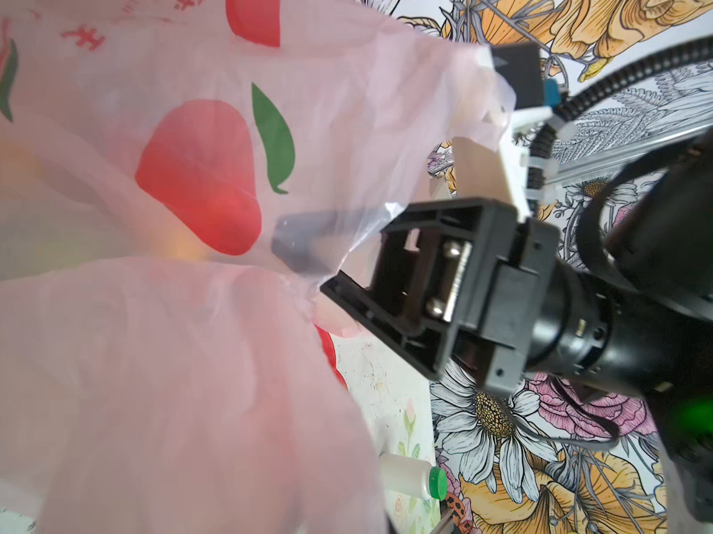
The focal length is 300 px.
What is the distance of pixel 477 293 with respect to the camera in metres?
0.111

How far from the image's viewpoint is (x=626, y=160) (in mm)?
712

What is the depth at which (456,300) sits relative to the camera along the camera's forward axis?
11.0 cm

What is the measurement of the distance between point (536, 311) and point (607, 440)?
76.0 centimetres

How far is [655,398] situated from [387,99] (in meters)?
0.194

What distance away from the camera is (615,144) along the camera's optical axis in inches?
27.55

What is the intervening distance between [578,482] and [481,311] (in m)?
0.791

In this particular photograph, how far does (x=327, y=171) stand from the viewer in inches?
3.93

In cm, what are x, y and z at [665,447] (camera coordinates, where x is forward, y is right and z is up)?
(15.7, 14.8, -8.1)

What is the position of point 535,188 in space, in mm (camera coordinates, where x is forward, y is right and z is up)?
(161, 93, 39)

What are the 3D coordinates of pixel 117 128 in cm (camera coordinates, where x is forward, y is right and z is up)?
(9.1, -7.7, 4.2)

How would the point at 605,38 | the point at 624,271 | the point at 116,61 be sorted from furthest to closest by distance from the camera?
the point at 605,38 > the point at 624,271 > the point at 116,61

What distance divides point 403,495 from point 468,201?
2.146 feet

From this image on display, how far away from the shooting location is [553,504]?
26.55 inches

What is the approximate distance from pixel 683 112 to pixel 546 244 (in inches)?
31.77

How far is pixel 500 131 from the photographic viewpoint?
12.0 cm

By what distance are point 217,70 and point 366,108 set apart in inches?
1.97

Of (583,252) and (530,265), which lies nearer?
(530,265)

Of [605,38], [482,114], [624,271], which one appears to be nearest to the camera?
[482,114]

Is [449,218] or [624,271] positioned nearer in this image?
[449,218]

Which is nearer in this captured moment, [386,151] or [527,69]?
[386,151]

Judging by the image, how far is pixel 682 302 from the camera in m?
0.134

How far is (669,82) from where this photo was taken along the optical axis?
21.63 inches
